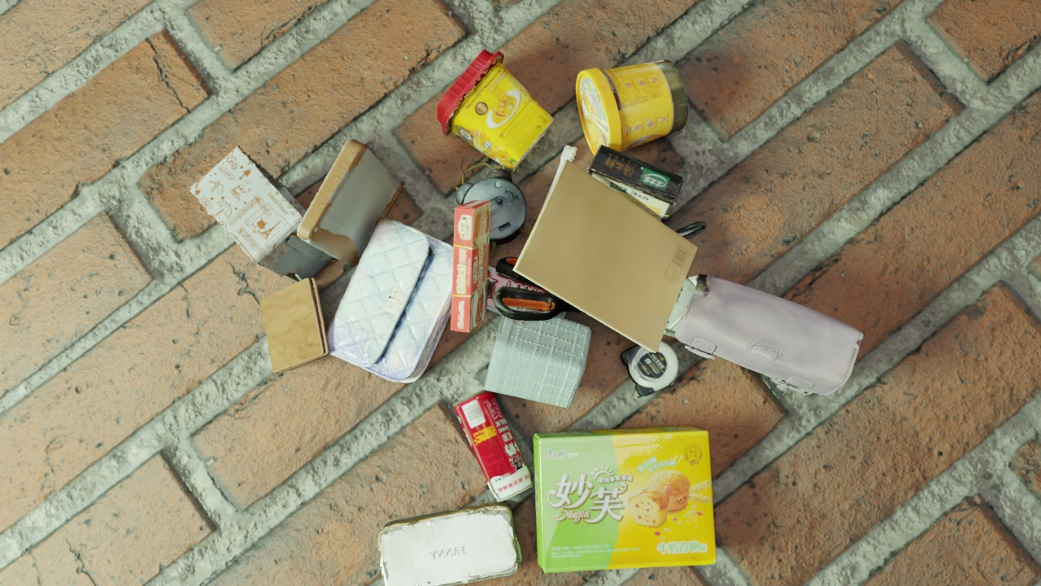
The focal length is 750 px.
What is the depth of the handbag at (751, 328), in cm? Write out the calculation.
Opposite edges: (677, 301), (852, 371)
Actual size ≈ 22.7 cm
Apparent size = √((852 − 677)² + (371 − 301)²) = 188 px
Distance = focal length × actual size ÷ apparent size = 750 × 22.7 ÷ 188 = 90.6 cm
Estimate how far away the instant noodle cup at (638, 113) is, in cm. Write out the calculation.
Opposite edges: (578, 114), (687, 101)
Actual size ≈ 14.2 cm
Apparent size = √((687 − 578)² + (114 − 101)²) = 110 px
Distance = focal length × actual size ÷ apparent size = 750 × 14.2 ÷ 110 = 96.8 cm
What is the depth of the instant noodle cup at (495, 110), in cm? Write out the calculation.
Opposite edges: (456, 79), (534, 144)
Actual size ≈ 13.3 cm
Apparent size = √((534 − 456)² + (144 − 79)²) = 102 px
Distance = focal length × actual size ÷ apparent size = 750 × 13.3 ÷ 102 = 97.8 cm
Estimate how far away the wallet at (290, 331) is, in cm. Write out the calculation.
Opposite edges: (287, 287), (301, 365)
Actual size ≈ 10.1 cm
Apparent size = √((301 − 287)² + (365 − 287)²) = 79 px
Distance = focal length × actual size ÷ apparent size = 750 × 10.1 ÷ 79 = 95.9 cm
